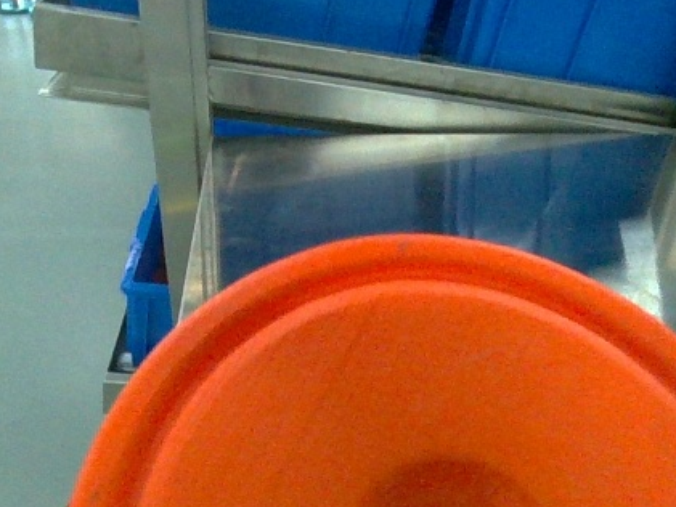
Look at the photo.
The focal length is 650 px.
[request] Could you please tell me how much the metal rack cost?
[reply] I can't tell its price from a photo.
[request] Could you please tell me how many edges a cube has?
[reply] Twelve edges.
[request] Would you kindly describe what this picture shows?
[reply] A large round orange object fills the foreground, with a shiny metal rack holding blue plastic containers behind it and a pale grey-green floor to the left.
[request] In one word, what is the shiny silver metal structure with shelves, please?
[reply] Rack
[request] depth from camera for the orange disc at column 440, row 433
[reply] roughly 8.0 cm
